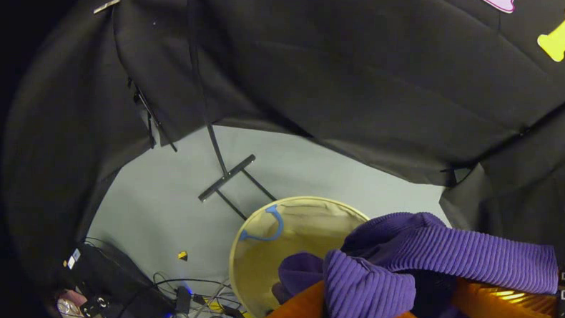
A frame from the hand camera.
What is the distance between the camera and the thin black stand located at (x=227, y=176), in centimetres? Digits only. 98.2
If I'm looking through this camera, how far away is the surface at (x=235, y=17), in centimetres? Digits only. 56.3
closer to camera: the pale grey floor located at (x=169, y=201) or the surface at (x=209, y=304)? surface at (x=209, y=304)
